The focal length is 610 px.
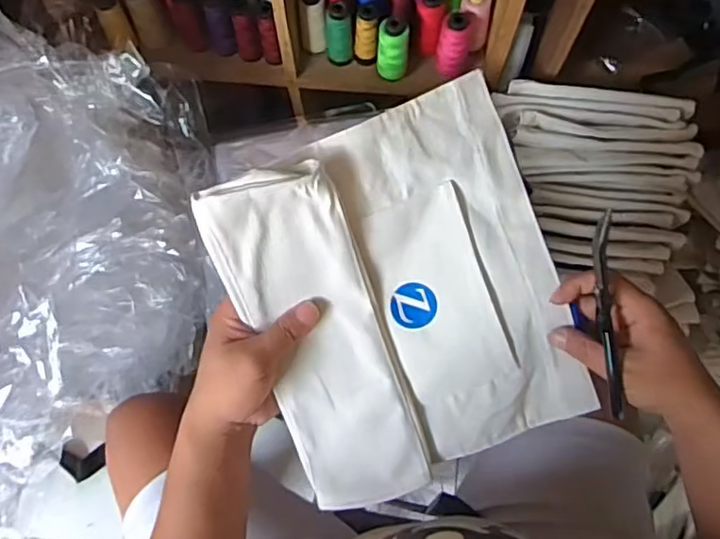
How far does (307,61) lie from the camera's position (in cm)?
104.8

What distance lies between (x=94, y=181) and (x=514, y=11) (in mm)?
635

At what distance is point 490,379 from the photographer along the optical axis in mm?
491

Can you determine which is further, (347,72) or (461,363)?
(347,72)

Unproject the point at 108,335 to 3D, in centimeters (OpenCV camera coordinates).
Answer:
(-32.6, 8.5, 81.3)

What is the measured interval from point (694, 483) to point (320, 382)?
290mm

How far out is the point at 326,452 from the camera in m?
0.50

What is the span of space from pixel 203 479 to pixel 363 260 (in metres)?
0.20

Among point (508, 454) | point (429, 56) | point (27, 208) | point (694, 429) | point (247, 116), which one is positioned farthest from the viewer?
point (247, 116)

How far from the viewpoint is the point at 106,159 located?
0.81 meters

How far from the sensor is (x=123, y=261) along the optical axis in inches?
33.26

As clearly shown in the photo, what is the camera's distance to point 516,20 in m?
0.90

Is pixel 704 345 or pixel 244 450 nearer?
pixel 244 450

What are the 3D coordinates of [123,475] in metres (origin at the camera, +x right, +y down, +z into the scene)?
(-0.273, 0.238, 0.728)

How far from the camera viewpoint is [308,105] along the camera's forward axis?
43.45 inches

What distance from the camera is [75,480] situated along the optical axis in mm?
1147

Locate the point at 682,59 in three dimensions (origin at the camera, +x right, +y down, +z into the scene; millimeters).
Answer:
(553, -359, 1025)

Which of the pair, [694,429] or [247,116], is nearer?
[694,429]

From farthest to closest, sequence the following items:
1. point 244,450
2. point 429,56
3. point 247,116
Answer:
point 247,116, point 429,56, point 244,450

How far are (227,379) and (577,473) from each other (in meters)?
0.36

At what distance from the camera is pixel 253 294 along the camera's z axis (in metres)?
0.45

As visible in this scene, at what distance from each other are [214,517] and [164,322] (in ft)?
1.42

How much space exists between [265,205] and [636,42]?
2.928 feet
